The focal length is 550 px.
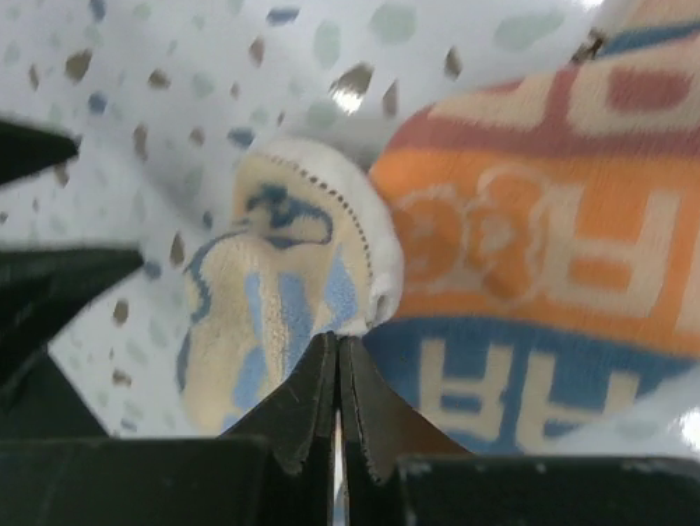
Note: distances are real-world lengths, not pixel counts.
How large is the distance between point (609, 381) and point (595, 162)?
7.3 centimetres

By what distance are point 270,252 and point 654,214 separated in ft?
0.38

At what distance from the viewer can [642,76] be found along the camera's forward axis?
15.4 centimetres

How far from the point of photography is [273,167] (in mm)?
208

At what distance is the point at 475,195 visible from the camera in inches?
7.04

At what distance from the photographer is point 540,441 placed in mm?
199

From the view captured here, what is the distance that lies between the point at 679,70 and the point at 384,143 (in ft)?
0.35

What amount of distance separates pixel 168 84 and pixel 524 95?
192 mm

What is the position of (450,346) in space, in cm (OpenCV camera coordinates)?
(3.7, 3.0, 20.0)

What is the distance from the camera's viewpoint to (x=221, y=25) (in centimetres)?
25.9

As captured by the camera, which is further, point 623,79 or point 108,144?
point 108,144

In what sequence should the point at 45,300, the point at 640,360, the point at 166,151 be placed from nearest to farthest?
the point at 640,360, the point at 45,300, the point at 166,151

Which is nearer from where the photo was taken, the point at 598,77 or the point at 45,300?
the point at 598,77

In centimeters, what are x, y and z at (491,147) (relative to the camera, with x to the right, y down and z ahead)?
(4.4, -3.6, 17.2)

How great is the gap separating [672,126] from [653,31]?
0.04 m

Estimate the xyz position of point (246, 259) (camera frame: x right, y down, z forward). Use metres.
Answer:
(-0.033, -0.001, 0.174)

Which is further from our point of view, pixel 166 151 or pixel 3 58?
pixel 3 58

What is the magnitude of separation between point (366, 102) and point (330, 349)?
133 millimetres

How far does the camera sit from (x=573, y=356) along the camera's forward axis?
0.19 metres

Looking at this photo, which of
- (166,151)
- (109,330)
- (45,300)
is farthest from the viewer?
(109,330)

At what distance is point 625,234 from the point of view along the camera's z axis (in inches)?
6.60

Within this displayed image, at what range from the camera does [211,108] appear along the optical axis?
27.2 cm

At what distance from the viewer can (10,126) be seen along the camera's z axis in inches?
8.94
